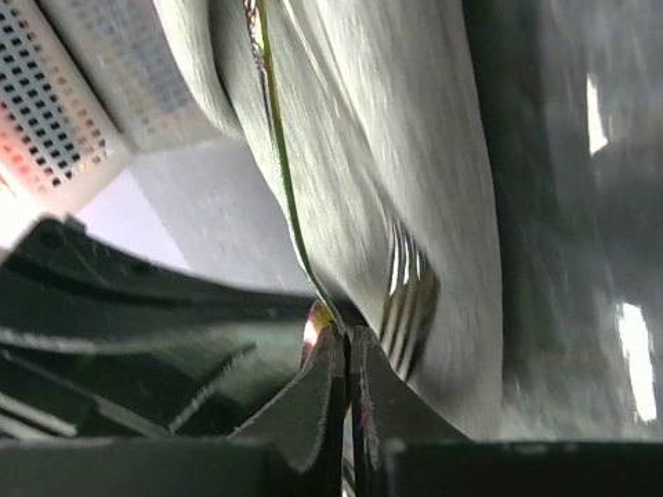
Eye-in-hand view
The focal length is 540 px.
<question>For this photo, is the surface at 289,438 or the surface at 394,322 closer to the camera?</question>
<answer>the surface at 289,438</answer>
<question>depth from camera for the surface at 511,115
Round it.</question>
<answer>around 0.09 metres</answer>
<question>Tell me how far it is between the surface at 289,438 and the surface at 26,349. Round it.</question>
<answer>around 0.14 metres</answer>
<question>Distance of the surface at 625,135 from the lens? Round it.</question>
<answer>around 0.07 metres</answer>
